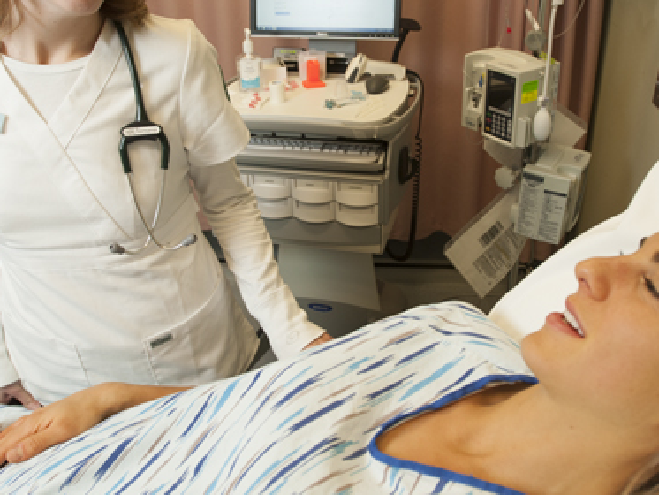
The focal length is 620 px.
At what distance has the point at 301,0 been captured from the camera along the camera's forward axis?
211cm

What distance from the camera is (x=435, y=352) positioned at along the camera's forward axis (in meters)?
1.05

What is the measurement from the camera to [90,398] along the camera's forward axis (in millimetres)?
1115

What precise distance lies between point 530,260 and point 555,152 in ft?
3.07

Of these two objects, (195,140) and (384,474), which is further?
(195,140)

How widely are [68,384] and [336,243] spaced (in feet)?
3.13

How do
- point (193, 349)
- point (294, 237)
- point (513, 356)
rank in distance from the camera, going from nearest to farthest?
point (513, 356)
point (193, 349)
point (294, 237)

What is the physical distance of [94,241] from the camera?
3.65 feet

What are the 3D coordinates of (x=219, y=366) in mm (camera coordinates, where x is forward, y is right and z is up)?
(1311, -223, -239)

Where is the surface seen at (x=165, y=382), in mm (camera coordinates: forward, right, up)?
(1260, -321, -259)

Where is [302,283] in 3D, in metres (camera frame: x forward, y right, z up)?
(2.18, -0.09, -0.12)

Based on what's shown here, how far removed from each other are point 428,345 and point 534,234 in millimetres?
833

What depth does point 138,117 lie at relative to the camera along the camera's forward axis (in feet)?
3.48

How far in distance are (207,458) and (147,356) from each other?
0.32 metres

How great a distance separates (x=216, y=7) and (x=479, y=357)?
1.98 metres

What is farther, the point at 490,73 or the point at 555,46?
the point at 555,46

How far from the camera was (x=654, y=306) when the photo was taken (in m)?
0.77

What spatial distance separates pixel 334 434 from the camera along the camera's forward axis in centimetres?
92

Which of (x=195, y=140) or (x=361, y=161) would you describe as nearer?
(x=195, y=140)

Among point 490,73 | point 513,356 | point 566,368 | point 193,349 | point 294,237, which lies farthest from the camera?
point 294,237

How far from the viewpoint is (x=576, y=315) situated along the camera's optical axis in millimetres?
836

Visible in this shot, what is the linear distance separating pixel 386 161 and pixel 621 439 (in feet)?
3.66

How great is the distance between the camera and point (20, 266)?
1.16 m
